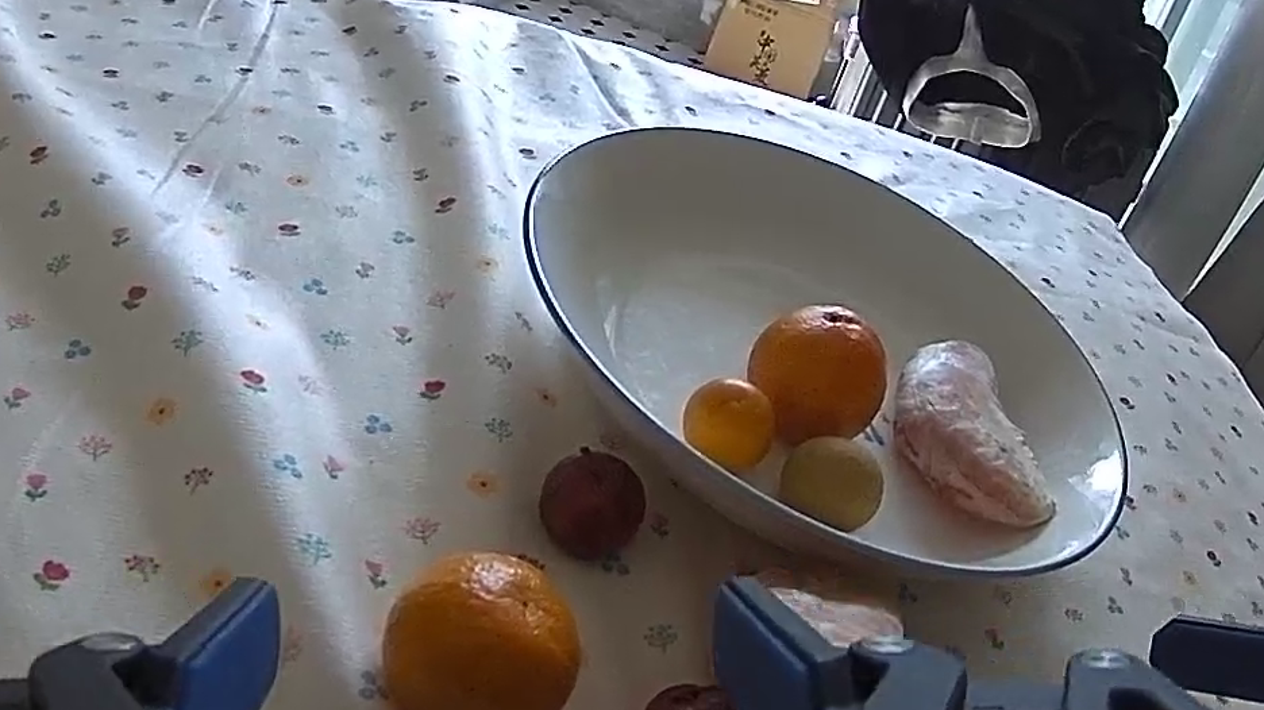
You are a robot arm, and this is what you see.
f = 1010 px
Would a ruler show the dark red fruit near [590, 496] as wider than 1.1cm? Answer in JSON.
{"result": true}

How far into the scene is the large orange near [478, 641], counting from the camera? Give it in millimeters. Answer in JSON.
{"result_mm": 181}

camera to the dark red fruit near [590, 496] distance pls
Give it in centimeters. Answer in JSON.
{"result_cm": 23.8}

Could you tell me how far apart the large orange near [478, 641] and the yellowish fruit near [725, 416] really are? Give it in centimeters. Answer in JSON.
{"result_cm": 10.9}

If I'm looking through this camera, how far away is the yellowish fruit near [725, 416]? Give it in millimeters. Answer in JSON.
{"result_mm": 262}

